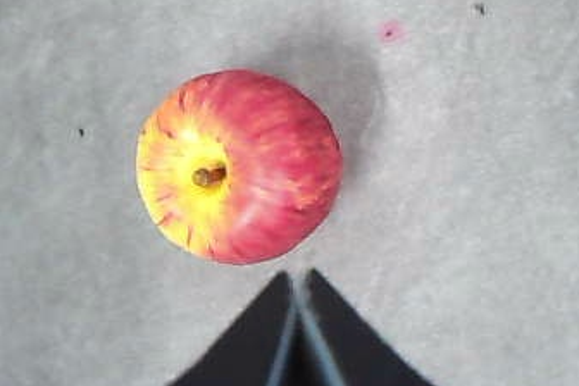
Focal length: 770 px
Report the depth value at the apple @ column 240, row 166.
27.0 cm
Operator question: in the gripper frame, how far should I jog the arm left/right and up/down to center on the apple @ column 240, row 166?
left by 2.1 cm; down by 3.3 cm
